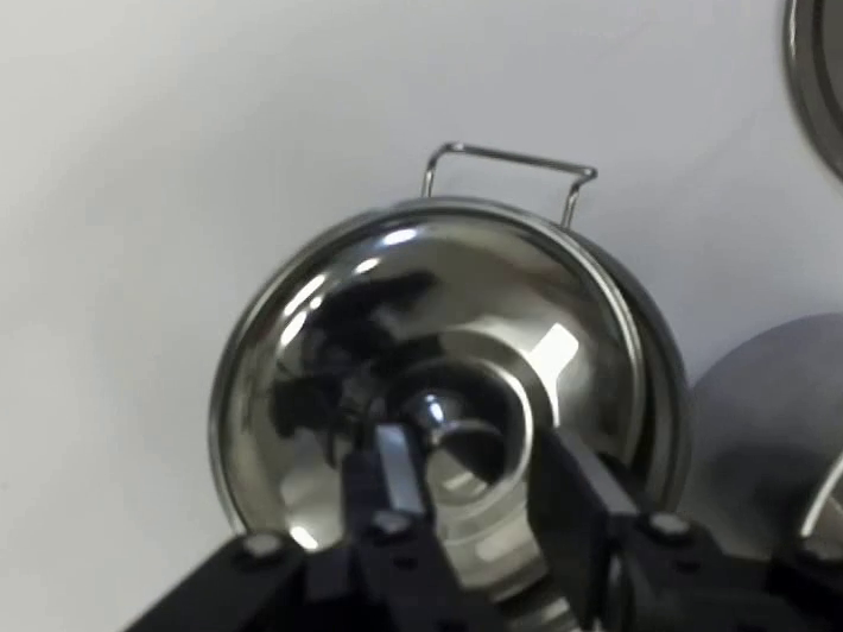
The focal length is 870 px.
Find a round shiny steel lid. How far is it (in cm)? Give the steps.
Pixel: (442, 320)
Edge pixels: (235, 330), (641, 440)
Size in pixels = sqrt((641 - 235)^2 + (440 - 330)^2) = 421 px
Real size ≈ 8.8 cm
Depth = focal length * real size / size in pixels = 870 * 8.8 / 421 = 18.2 cm
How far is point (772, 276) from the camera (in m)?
0.227
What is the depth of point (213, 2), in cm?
20.8
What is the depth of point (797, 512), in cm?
16.9
